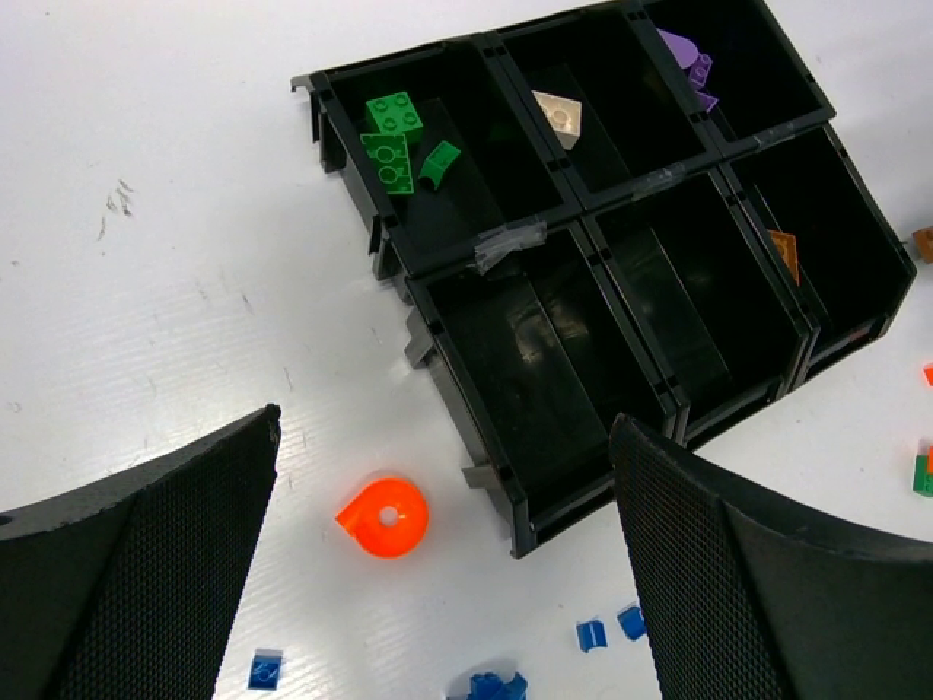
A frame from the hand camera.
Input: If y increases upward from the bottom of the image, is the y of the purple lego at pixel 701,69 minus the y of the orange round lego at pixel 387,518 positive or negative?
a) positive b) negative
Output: a
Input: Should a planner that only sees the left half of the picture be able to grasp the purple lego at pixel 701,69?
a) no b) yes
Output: a
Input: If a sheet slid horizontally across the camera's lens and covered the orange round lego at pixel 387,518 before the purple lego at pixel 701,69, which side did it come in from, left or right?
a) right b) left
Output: b
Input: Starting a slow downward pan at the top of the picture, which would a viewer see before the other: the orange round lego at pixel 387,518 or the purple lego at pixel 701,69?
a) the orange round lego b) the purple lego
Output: b
